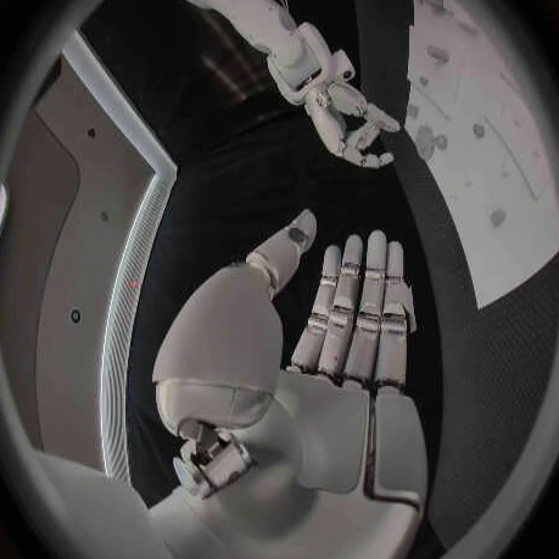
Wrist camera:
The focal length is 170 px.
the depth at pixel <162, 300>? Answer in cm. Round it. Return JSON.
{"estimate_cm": 90}
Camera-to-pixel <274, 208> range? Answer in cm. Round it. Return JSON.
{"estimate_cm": 90}
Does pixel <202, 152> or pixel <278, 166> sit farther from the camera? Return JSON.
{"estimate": "pixel <202, 152>"}
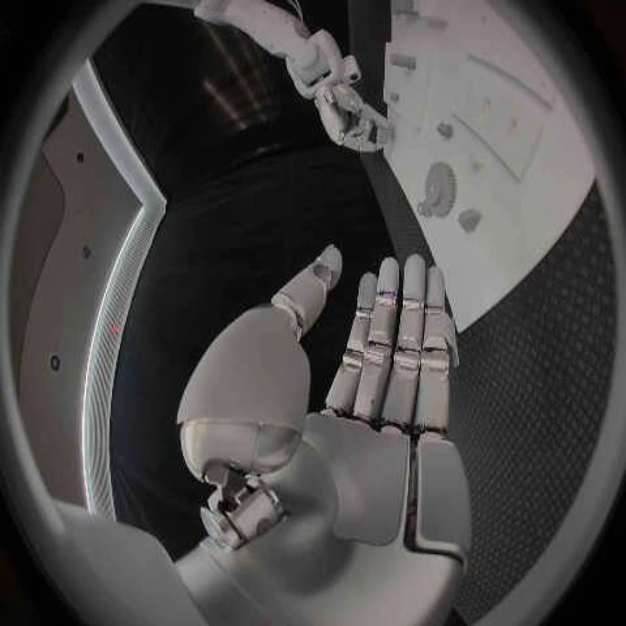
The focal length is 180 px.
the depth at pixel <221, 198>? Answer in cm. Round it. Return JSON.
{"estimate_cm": 120}
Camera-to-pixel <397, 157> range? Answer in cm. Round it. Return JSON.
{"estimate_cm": 30}
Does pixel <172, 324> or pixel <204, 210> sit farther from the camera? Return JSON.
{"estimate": "pixel <204, 210>"}
